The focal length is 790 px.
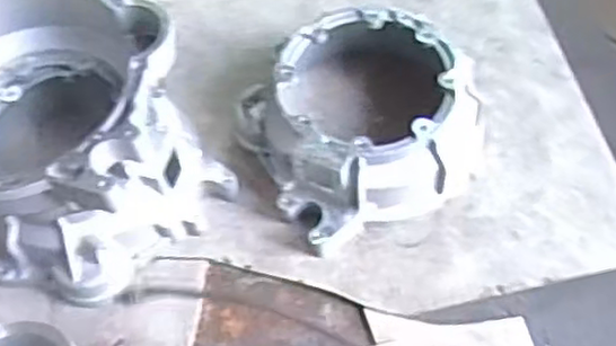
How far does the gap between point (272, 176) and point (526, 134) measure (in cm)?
36.1

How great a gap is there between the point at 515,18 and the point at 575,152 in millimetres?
237

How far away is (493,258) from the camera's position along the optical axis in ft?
3.309

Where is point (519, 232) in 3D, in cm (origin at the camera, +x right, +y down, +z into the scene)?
(27.7, 7.8, 102.1)

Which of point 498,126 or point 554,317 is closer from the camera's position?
point 554,317

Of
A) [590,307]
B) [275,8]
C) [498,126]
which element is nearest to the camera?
[590,307]

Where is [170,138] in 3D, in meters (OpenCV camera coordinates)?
(-0.184, -0.047, 1.064)

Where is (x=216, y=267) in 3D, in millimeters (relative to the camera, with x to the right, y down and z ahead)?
(-122, 127, 1046)

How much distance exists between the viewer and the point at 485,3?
1215mm

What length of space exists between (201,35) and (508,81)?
460 millimetres

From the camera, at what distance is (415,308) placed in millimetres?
996

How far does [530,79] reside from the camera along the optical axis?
1141 millimetres

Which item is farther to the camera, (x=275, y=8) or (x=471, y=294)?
(x=275, y=8)

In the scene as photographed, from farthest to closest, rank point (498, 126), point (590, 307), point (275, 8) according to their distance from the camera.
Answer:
point (275, 8), point (498, 126), point (590, 307)

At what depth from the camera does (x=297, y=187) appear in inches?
40.51

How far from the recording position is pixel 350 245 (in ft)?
3.385

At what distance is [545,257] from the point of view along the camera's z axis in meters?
1.002

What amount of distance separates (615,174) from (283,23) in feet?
1.786

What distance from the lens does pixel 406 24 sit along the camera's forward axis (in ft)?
3.528

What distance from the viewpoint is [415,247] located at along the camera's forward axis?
1027 mm

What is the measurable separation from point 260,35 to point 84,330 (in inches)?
20.50
